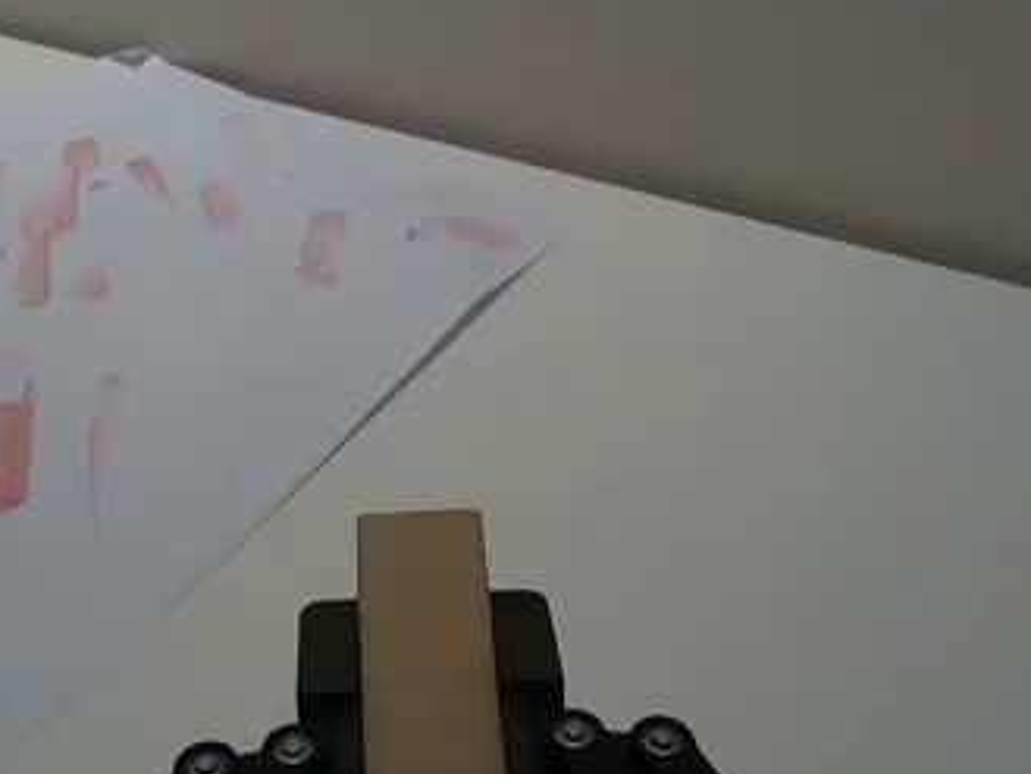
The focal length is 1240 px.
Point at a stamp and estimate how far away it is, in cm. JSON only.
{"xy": [424, 662], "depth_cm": 15.4}
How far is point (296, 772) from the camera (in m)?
0.142
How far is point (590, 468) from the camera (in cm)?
35.7
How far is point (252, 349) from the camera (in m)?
0.390
